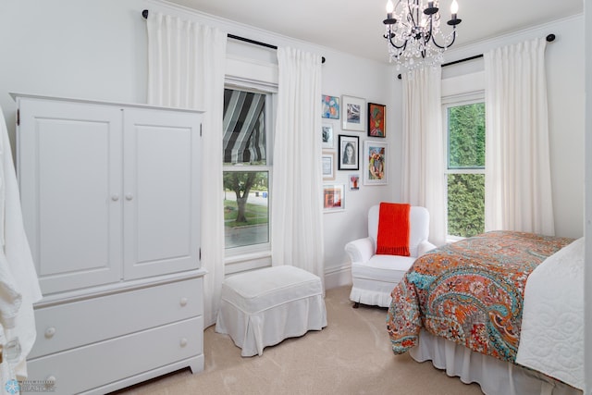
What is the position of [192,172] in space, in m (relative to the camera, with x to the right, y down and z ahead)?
(-0.67, -0.16, 2.29)

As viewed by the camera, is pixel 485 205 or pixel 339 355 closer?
pixel 339 355

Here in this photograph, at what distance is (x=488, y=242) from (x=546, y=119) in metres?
1.41

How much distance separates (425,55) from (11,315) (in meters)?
2.34

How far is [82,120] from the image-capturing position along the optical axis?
1921 millimetres

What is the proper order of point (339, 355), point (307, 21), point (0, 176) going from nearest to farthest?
point (0, 176)
point (339, 355)
point (307, 21)

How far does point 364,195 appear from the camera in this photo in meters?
4.26

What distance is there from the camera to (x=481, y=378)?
2076 mm

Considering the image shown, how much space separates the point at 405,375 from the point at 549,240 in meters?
1.57

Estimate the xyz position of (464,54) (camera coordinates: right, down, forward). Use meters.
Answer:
(1.79, -1.52, 3.73)

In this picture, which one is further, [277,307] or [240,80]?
[240,80]

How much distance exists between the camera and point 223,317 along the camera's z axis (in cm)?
284

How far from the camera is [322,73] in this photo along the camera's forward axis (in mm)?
3787

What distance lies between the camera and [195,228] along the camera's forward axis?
2.32m

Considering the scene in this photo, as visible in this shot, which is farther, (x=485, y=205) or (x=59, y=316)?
(x=485, y=205)

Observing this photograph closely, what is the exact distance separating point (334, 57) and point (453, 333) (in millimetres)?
3006

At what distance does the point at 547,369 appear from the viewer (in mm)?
1652

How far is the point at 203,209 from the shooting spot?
292cm

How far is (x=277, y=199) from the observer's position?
3.37 metres

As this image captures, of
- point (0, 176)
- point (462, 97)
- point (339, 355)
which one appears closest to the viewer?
point (0, 176)

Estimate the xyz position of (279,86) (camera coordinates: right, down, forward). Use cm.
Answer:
(-15, -106, 337)

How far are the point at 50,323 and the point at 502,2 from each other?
148 inches

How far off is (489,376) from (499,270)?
2.03 ft
